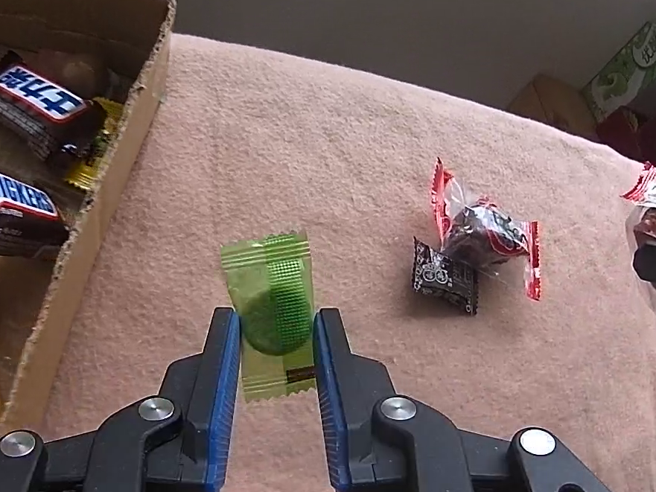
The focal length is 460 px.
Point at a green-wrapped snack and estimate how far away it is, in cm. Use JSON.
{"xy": [275, 316], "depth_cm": 11.9}
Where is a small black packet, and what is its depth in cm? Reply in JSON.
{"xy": [442, 278], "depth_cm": 21.7}
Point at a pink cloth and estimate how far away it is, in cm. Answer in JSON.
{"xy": [360, 155], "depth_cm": 25.3}
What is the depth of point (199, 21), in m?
0.744
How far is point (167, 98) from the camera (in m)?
0.237
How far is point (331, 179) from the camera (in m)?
0.240
